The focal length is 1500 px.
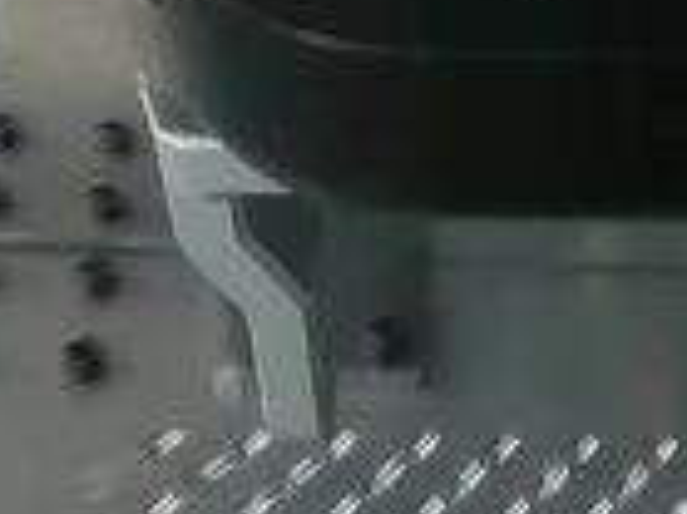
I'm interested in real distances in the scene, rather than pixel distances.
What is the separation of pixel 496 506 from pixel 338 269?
87 mm

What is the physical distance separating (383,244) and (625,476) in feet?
0.321

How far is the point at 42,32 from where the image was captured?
1.567ft

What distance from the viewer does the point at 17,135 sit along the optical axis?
43.7 cm

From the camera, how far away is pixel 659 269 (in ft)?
1.362

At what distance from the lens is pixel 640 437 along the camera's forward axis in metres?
0.364

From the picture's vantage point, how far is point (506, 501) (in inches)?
13.59

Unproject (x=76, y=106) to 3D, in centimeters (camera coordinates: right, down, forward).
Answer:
(-7.7, -4.4, 45.0)

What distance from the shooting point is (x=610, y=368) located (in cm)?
38.3

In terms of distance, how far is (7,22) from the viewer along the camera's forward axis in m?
0.481

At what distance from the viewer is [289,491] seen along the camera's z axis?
34.3 centimetres

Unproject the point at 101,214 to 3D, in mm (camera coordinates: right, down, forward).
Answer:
(-65, -11, 413)

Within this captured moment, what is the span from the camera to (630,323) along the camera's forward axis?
396mm

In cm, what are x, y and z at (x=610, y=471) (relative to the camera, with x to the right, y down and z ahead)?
(6.4, 5.2, 35.5)
